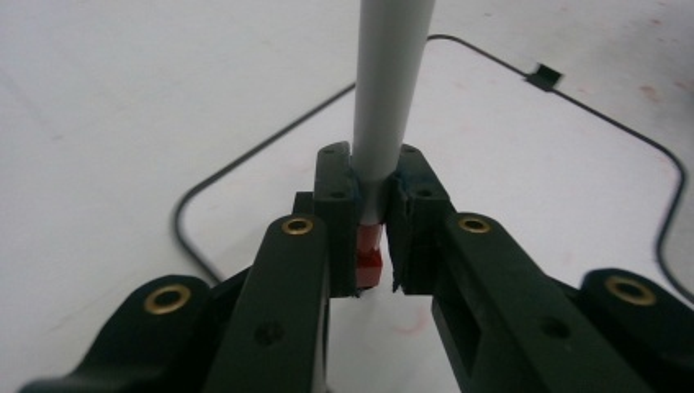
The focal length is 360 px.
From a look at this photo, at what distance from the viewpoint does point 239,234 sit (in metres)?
0.139

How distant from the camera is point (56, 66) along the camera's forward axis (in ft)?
0.612

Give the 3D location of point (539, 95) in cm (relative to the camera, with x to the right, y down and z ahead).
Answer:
(11.3, -5.9, 20.7)

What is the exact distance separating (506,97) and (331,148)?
14.1cm

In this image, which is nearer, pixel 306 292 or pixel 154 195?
pixel 306 292

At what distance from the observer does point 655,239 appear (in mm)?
156

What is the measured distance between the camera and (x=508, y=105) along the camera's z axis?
0.653 feet

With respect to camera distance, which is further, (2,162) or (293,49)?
(293,49)

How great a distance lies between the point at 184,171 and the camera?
0.512 ft

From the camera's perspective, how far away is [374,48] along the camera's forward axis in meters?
0.069

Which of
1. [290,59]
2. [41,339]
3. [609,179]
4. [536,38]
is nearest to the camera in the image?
[41,339]

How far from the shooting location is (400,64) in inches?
2.78

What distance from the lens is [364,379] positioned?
0.114m

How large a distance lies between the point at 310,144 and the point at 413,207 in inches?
3.79

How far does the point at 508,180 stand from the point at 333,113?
0.300 feet

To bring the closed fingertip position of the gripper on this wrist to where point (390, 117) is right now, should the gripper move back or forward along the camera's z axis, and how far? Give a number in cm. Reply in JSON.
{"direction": "back", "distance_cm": 2.7}

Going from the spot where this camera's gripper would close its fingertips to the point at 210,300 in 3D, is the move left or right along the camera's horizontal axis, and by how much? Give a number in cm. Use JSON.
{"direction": "left", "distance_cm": 2.9}

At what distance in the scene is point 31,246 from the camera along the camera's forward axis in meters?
0.131

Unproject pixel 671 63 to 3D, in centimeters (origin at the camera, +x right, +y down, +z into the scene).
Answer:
(22.7, -9.4, 24.7)

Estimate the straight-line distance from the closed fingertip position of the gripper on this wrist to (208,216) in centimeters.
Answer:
7.0

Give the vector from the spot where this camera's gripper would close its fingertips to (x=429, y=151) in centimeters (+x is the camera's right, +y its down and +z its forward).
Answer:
(3.5, -1.7, 6.5)

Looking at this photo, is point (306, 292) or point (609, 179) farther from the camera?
point (609, 179)

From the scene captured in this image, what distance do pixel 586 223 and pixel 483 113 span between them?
0.075m

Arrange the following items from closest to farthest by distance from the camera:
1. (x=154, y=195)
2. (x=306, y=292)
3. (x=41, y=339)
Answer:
(x=306, y=292), (x=41, y=339), (x=154, y=195)

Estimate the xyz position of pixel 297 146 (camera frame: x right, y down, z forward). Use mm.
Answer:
(-24, -24, 167)

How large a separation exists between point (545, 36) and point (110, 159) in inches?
11.11

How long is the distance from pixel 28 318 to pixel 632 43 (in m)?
0.377
